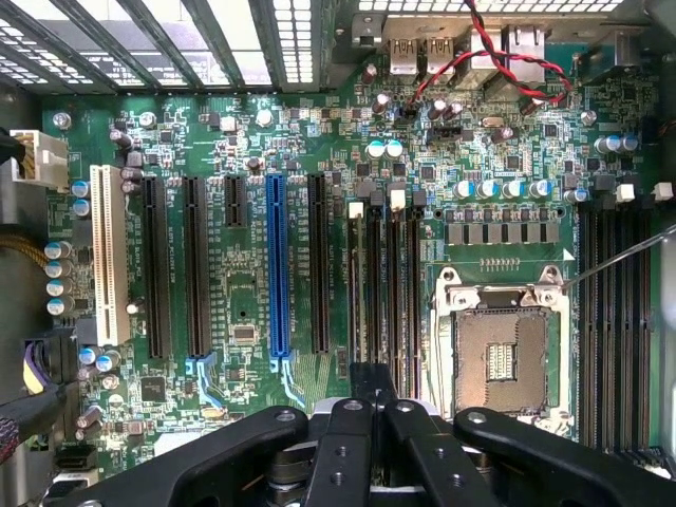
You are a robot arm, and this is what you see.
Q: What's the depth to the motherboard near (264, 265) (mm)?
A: 215 mm.
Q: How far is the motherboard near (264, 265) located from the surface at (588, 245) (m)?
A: 0.170 m.
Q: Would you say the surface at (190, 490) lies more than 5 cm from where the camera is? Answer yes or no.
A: Yes.
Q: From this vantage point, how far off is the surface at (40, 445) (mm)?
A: 185 mm.
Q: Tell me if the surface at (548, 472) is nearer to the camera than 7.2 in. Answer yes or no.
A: Yes.
